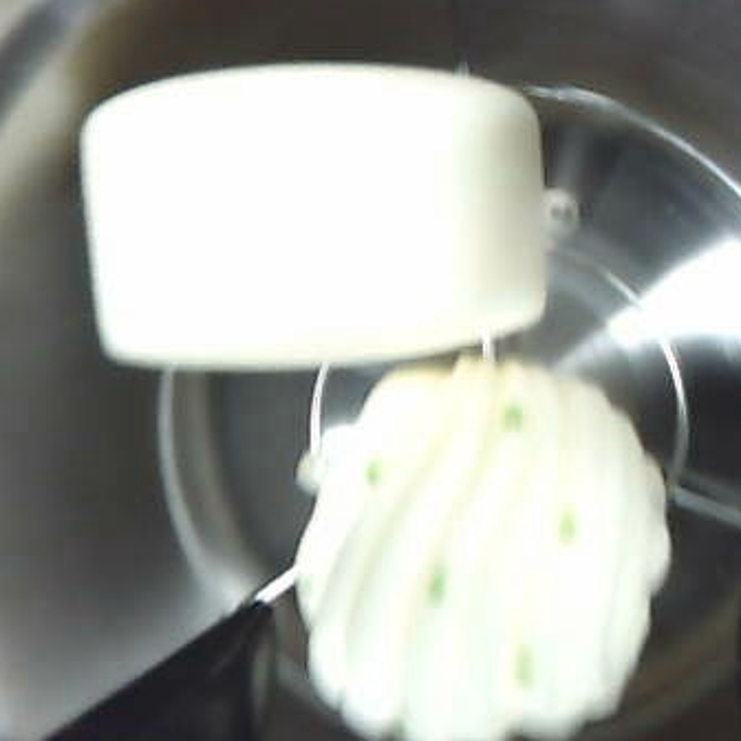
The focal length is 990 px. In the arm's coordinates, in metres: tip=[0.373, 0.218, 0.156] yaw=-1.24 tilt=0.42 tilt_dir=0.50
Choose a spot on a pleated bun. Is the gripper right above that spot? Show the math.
Pleated bun: pixel (484, 556)
Where the gripper would land: (514, 626)
Gap right in the image ≈ -0.004 m
Gap up in the image ≈ 0.009 m
Image right, in the arm's axes = (cos(yaw), sin(yaw)) = (cos(-1.24), sin(-1.24)) = (0.325, -0.946)
Image up, in the arm's axes = (-sin(yaw), cos(yaw)) = (0.946, 0.325)
Move = gap right · image right + gap up · image up = -0.004 · (0.325, -0.946) + 0.009 · (0.946, 0.325) = (0.007, 0.007) m
New position = tip + move = (0.373, 0.218) + (0.007, 0.007) = (0.380, 0.225) m
Distance to move = √(0.007² + 0.007²) = 0.010 m
Lined up (within 0.02 m)? 0.010 < 0.02, so yes
